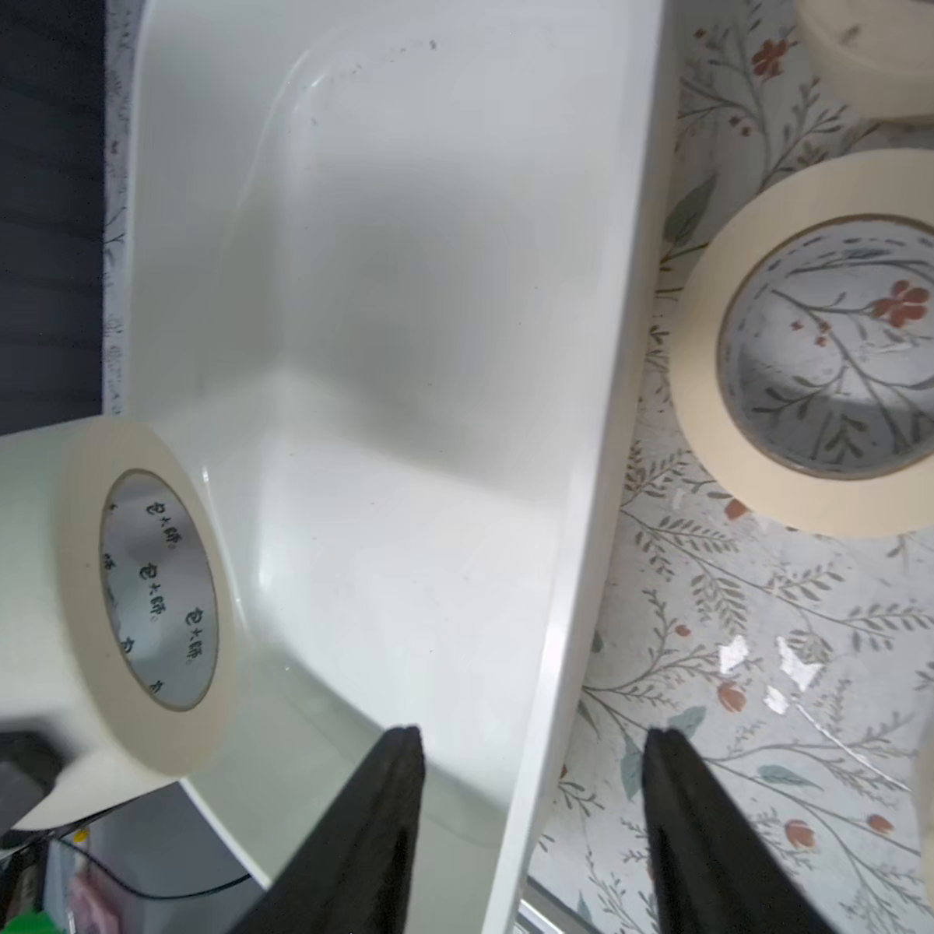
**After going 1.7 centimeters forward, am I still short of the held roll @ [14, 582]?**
Yes.

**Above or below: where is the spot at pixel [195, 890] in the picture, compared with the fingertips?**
Below.

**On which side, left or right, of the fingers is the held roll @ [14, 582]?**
left

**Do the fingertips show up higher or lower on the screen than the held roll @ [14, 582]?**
Lower.

